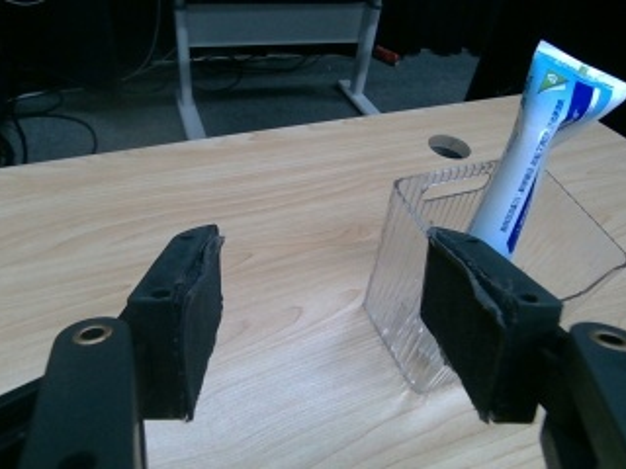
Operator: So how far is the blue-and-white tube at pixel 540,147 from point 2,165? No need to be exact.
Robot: ~1.5 metres
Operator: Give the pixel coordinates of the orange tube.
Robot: Not in frame
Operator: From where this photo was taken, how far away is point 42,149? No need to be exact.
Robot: ~1.4 metres
